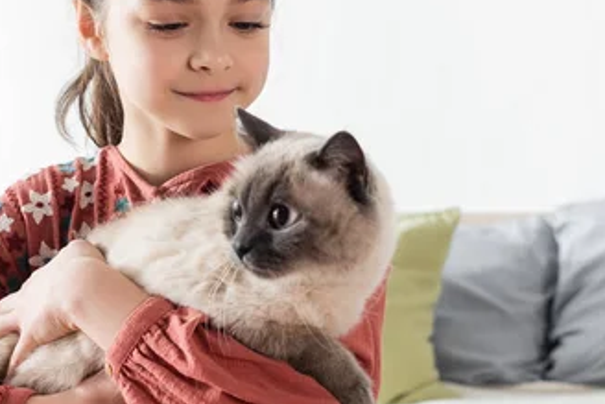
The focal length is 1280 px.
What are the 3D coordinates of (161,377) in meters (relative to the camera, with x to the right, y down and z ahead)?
(-0.13, 0.16, 1.18)

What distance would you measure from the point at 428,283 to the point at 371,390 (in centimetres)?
177

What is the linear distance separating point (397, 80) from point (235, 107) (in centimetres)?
209

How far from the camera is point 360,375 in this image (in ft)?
4.02

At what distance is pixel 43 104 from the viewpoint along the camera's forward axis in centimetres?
380

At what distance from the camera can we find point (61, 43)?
12.4ft

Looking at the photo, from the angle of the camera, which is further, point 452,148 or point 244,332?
point 452,148

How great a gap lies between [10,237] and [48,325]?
198mm

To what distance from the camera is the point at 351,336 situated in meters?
1.32

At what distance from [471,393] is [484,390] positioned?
0.20 feet

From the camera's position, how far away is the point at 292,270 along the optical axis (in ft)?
4.01

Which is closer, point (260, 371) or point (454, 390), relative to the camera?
point (260, 371)

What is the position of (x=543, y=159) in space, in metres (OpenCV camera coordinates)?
(0.63, -0.11, 3.38)

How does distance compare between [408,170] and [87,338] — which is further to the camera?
[408,170]

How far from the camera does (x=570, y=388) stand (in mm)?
2984

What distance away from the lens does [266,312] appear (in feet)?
3.99

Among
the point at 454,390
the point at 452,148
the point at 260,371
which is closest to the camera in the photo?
the point at 260,371

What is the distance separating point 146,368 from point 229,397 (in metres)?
0.09

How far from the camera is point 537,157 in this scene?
3.38 meters

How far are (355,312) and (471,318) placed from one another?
1.80 m

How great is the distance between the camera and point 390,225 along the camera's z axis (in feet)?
4.37

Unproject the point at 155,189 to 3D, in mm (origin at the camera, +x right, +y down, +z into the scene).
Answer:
(-166, -15, 1446)

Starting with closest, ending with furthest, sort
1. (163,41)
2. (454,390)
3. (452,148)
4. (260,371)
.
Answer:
(260,371) → (163,41) → (454,390) → (452,148)
